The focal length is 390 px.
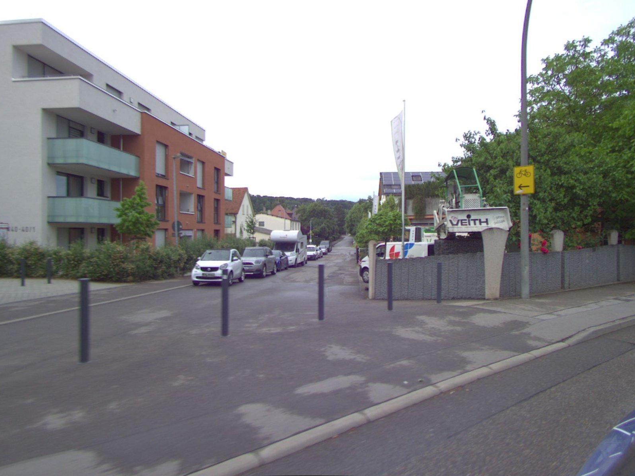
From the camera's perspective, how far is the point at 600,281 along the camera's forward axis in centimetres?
1224

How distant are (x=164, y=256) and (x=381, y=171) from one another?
5726 cm

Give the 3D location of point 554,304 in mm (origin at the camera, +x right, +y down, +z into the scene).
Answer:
(4807, 1303, 8101)

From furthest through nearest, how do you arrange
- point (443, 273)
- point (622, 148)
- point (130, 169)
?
point (130, 169)
point (622, 148)
point (443, 273)

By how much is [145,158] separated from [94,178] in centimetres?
315

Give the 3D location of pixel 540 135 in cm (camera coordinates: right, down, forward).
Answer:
(772, -342, 1379)

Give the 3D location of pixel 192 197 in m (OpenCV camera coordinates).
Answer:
(-10.26, -3.20, 32.02)

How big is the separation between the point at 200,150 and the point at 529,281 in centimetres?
2892

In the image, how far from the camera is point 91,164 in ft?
66.3

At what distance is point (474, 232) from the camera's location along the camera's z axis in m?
13.1

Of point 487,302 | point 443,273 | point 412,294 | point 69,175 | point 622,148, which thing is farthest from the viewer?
point 69,175

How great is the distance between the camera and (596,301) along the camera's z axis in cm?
871

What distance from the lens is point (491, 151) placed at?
14006 millimetres

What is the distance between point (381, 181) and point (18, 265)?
188 ft

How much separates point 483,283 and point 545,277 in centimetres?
222

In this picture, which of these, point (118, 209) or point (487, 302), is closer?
point (487, 302)

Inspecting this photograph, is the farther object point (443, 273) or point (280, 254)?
point (280, 254)

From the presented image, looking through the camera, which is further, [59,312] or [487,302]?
[59,312]

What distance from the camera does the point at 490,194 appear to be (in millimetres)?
14266

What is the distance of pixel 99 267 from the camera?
16.0 meters

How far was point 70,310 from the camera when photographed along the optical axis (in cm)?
949

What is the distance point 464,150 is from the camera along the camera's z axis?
1533 cm

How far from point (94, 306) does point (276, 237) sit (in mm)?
22412
